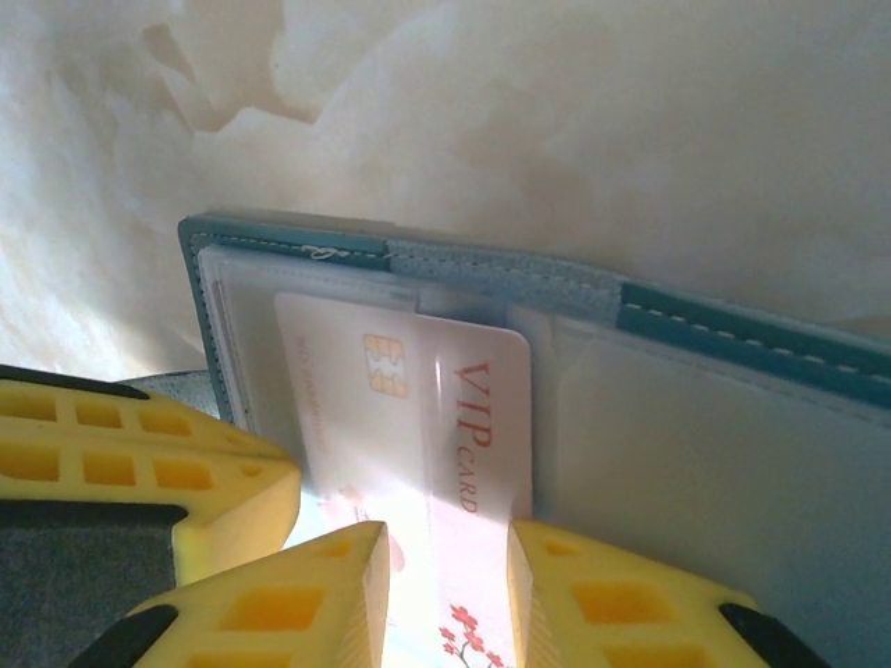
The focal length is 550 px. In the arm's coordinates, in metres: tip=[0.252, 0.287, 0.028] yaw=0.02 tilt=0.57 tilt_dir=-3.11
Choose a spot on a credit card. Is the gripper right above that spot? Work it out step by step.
Credit card: at (418, 404)
Going straight down, the gripper lands at: (473, 516)
Error right in the picture ≈ -0.012 m
Error up in the picture ≈ 0.020 m
Picture right, in the arm's axes = (cos(yaw), sin(yaw)) = (cos(0.02), sin(0.02)) = (1.000, 0.020)
Picture up, in the arm's axes = (-sin(yaw), cos(yaw)) = (-0.020, 1.000)
Move = error right × picture right + error up × picture up = -0.012 × (1.000, 0.020) + 0.020 × (-0.020, 1.000) = (-0.012, 0.020) m
New position = tip + move = (0.252, 0.287) + (-0.012, 0.020) = (0.240, 0.307) m
Length of the move = √((-0.012)² + 0.020²) = 0.023 m
Lined up (within 0.02 m)? 0.023 ≥ 0.02, so no
